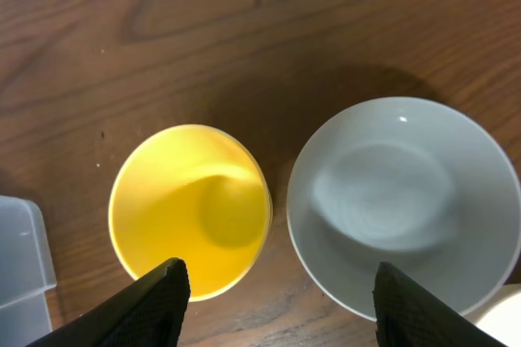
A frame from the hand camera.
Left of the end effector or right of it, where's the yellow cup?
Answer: left
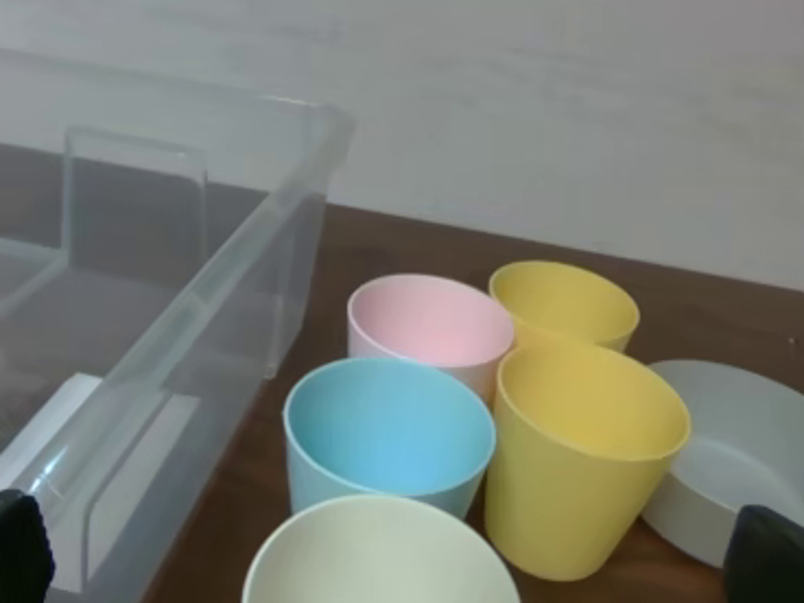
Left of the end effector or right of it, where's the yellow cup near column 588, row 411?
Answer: right
